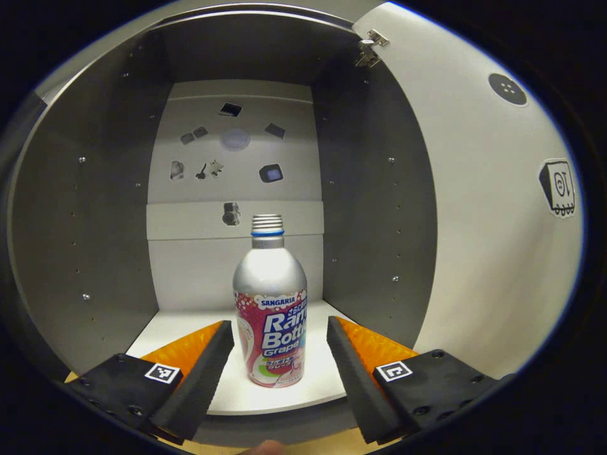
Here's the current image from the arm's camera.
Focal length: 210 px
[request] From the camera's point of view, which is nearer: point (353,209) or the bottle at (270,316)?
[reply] The bottle at (270,316)
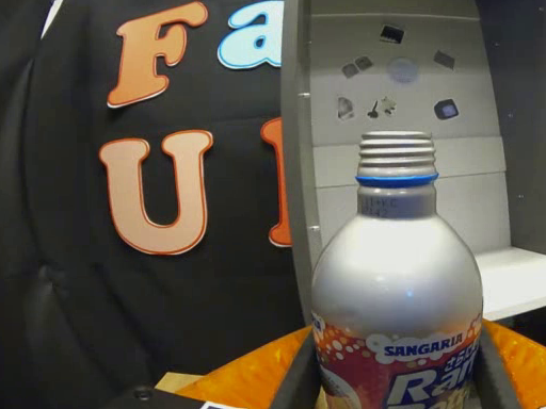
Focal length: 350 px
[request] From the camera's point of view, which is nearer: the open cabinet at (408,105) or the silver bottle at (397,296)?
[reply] The silver bottle
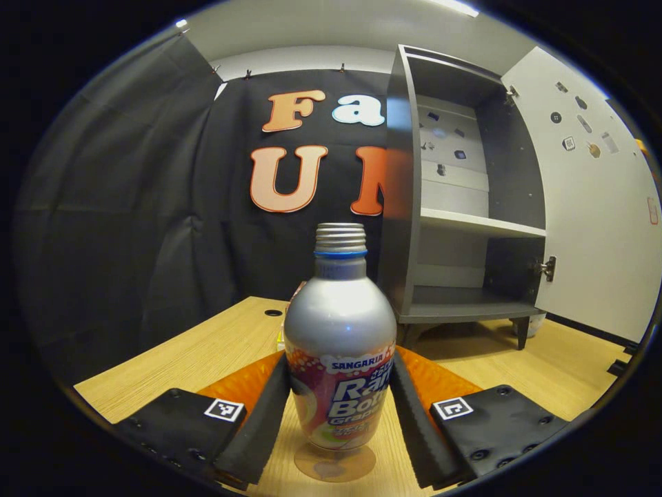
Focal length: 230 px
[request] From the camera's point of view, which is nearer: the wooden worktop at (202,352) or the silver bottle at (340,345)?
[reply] The silver bottle
